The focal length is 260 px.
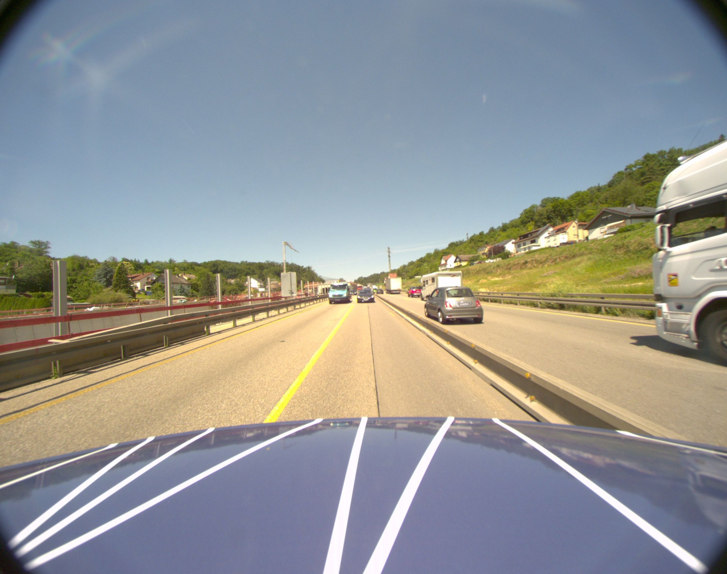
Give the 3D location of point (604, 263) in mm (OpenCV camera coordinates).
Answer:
(29806, -3334, 31724)

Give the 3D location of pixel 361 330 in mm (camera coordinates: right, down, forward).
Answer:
(-135, 1592, 10000)

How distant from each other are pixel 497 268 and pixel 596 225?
26616 mm

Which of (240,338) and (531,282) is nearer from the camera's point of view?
(240,338)

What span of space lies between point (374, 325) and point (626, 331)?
8.48 m

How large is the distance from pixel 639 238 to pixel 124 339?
4934 cm

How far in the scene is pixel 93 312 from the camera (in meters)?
29.9

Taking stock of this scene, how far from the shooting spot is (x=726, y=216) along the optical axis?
12.7 ft

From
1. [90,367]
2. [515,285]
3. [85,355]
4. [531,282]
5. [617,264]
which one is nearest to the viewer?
[85,355]

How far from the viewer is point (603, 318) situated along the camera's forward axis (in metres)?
10.5

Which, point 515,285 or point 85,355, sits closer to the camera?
point 85,355

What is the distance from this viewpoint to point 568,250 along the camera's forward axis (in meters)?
55.1

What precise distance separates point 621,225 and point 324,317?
8127 cm

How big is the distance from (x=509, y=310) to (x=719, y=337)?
38.5 ft

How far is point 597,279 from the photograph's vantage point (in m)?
23.7

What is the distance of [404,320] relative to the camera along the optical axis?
11859 millimetres

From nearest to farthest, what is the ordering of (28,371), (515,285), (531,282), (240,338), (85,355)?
(28,371) → (85,355) → (240,338) → (531,282) → (515,285)

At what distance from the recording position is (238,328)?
11902 mm

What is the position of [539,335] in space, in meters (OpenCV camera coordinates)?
(5.45, 1.42, 7.99)

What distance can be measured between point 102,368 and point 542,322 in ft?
46.7

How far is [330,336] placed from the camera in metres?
8.93

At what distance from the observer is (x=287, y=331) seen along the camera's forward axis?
10337 mm

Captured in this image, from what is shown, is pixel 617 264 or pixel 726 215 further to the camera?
pixel 617 264
